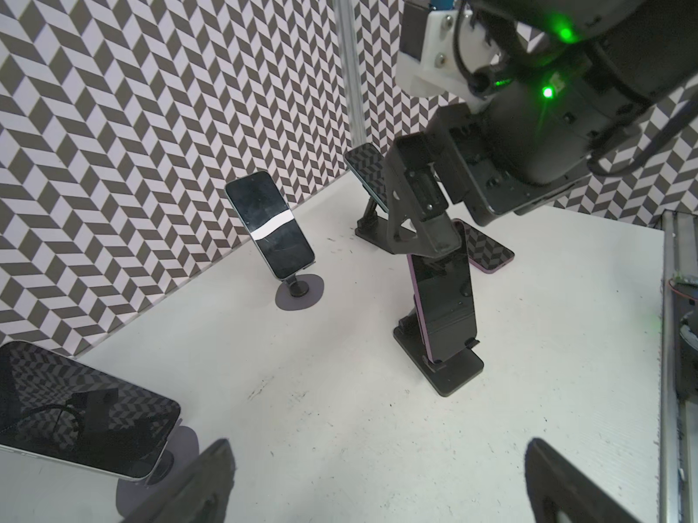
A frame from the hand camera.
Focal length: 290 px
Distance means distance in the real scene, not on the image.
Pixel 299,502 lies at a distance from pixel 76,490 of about 25.1 cm.
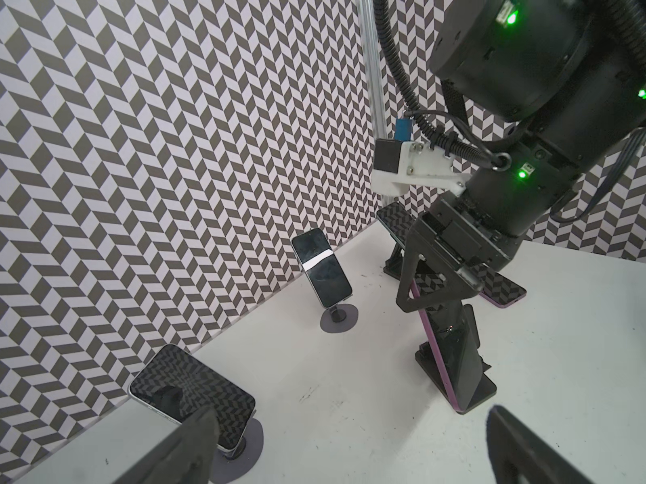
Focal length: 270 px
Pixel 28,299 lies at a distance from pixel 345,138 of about 74.0 cm.
